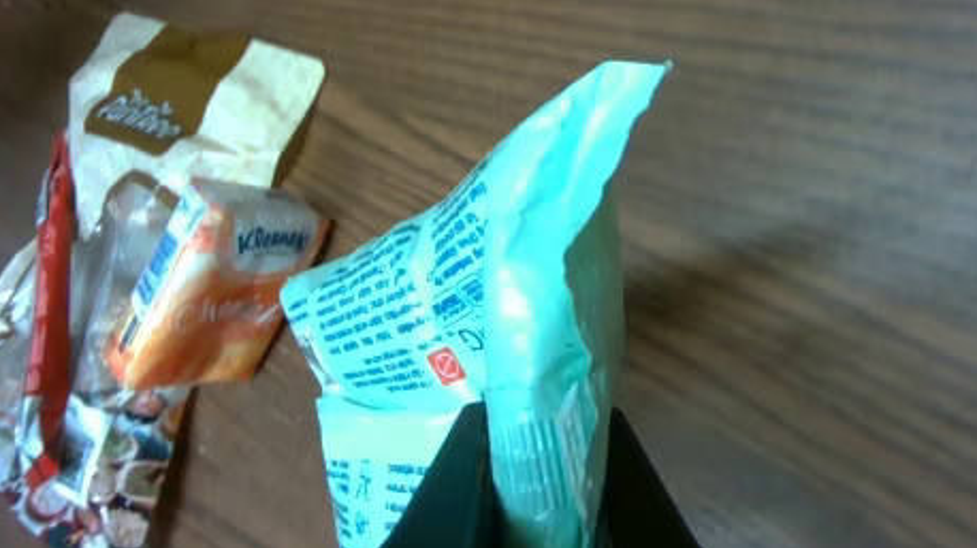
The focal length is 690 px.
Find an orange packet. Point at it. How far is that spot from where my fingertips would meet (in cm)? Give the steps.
Where the fingertips would meet: at (553, 445), depth ≈ 9.5 cm
Orange packet: at (242, 239), depth ≈ 23.4 cm
Forward = object depth - fingertip depth = 23.4 - 9.5 = 13.9 cm
Right of the fingertips ≈ -10.6 cm
Down from the fingertips ≈ -1.8 cm
Distance = √(forward² + right² + down²) = √(13.9² + (-10.6)² + (-1.8)²) = 17.6 cm
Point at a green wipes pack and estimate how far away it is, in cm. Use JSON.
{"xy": [463, 314], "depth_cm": 9.8}
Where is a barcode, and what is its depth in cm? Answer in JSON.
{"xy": [156, 271], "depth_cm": 23.0}
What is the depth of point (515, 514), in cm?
7.2
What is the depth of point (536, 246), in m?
0.08
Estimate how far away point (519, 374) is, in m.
0.07
